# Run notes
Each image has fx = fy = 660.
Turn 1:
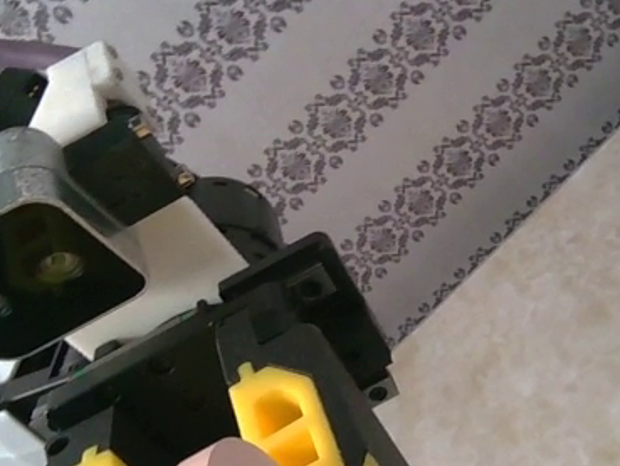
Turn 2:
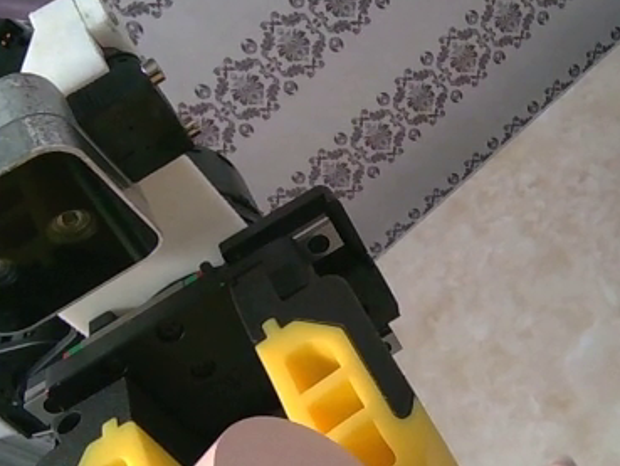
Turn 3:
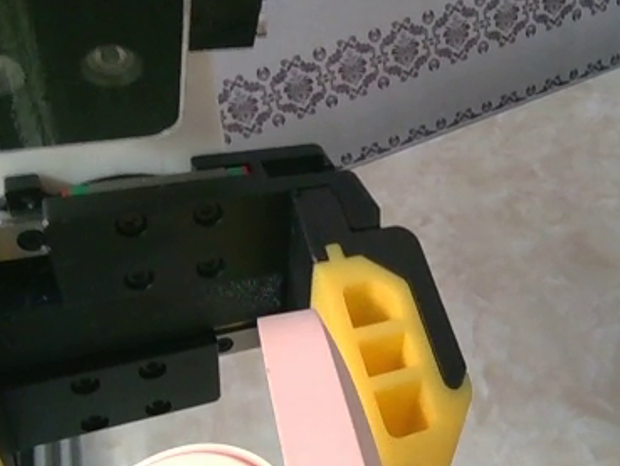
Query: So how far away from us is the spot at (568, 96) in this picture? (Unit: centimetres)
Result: Somewhere near 69.3 cm.
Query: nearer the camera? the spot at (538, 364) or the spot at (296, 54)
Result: Should be the spot at (538, 364).
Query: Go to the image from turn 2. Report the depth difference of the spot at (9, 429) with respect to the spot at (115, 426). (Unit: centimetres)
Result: Around 13.1 cm, I think.
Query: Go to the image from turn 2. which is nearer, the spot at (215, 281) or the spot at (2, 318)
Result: Looks like the spot at (2, 318).
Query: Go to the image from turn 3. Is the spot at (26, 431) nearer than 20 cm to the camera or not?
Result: yes
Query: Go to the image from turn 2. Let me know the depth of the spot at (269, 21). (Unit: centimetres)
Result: It's about 62.0 cm away.
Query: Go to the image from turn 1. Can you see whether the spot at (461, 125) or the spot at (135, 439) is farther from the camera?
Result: The farther one is the spot at (461, 125).
